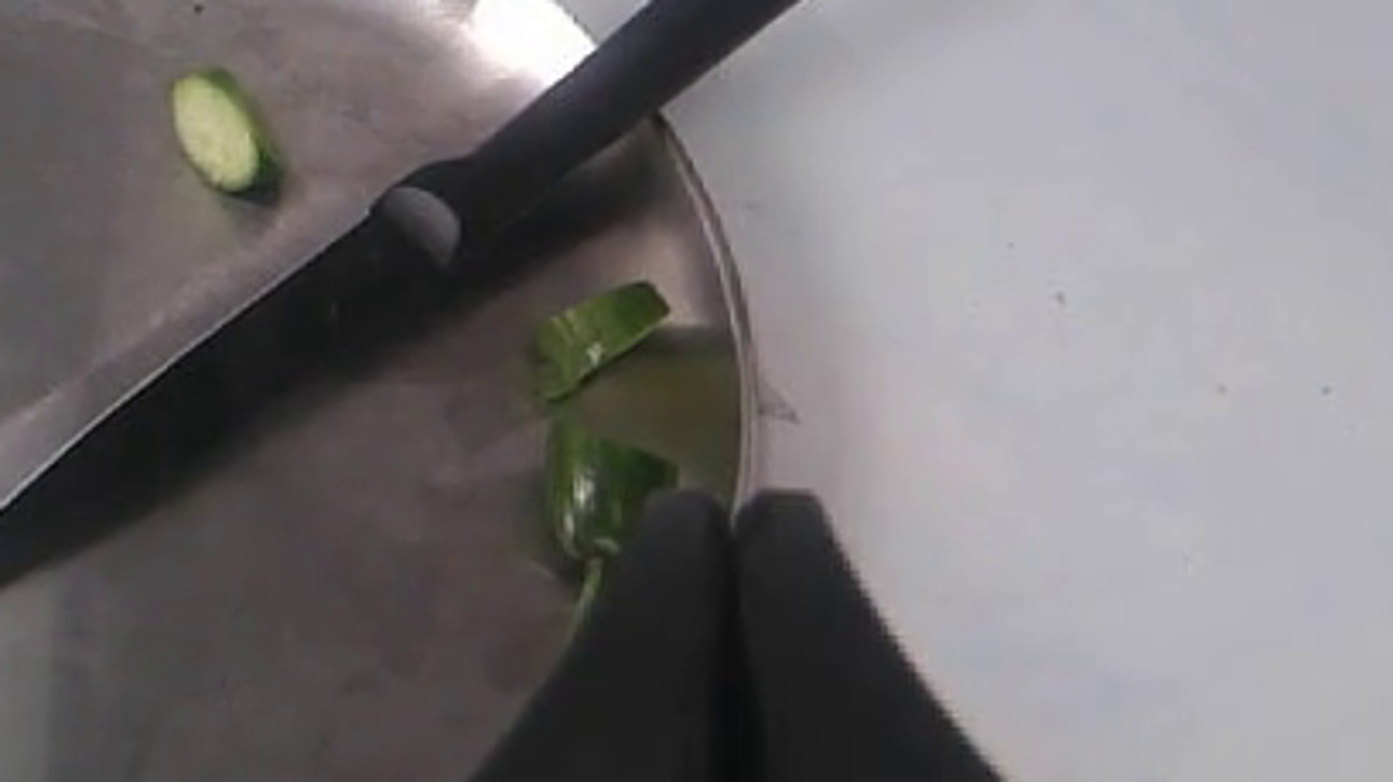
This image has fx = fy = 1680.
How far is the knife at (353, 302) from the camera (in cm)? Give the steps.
Real size ≈ 2.3 cm
Opposite edges: (317, 252), (382, 341)
Size in pixels = √((382 - 317)² + (341 - 252)²) = 110 px
Depth = focal length · real size / size in pixels = 1680 · 2.3 / 110 = 35.1 cm
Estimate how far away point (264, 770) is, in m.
0.281
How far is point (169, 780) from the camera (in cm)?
27.6
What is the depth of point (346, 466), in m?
0.316
